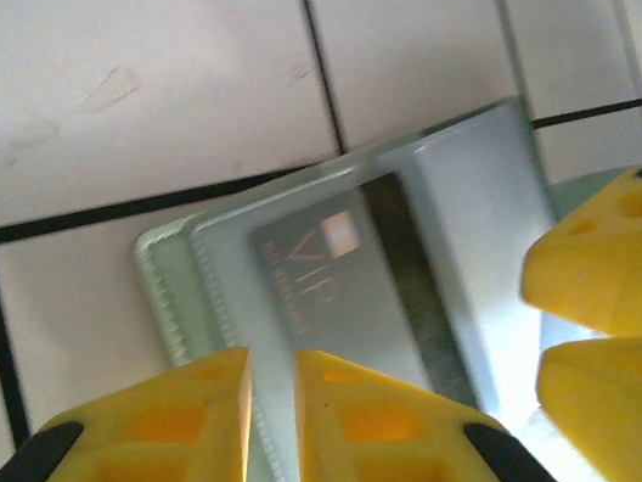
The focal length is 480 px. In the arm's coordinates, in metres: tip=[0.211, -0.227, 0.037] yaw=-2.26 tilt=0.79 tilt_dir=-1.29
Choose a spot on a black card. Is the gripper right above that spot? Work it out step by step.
Black card: at (403, 250)
Going straight down, the gripper lands at: (211, 352)
Gap right in the image ≈ 0.055 m
Gap up in the image ≈ 0.026 m
Image right, in the arm's axes = (cos(yaw), sin(yaw)) = (cos(-2.26), sin(-2.26)) = (-0.636, -0.772)
Image up, in the arm's axes = (-sin(yaw), cos(yaw)) = (0.772, -0.636)
Move = gap right × image right + gap up × image up = 0.055 × (-0.636, -0.772) + 0.026 × (0.772, -0.636) = (-0.015, -0.059) m
New position = tip + move = (0.211, -0.227) + (-0.015, -0.059) = (0.196, -0.286) m
Length of the move = √((-0.015)² + (-0.059)²) = 0.061 m
Lined up (within 0.02 m)? 0.061 ≥ 0.02, so no
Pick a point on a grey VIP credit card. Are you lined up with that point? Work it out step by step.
Grey VIP credit card: at (345, 297)
Going straight down, the gripper lands at: (211, 352)
Gap right in the image ≈ 0.035 m
Gap up in the image ≈ 0.013 m
Image right, in the arm's axes = (cos(yaw), sin(yaw)) = (cos(-2.26), sin(-2.26)) = (-0.636, -0.772)
Image up, in the arm's axes = (-sin(yaw), cos(yaw)) = (0.772, -0.636)
Move = gap right × image right + gap up × image up = 0.035 × (-0.636, -0.772) + 0.013 × (0.772, -0.636) = (-0.012, -0.035) m
New position = tip + move = (0.211, -0.227) + (-0.012, -0.035) = (0.199, -0.262) m
Length of the move = √((-0.012)² + (-0.035)²) = 0.037 m
Lined up (within 0.02 m)? 0.037 ≥ 0.02, so no
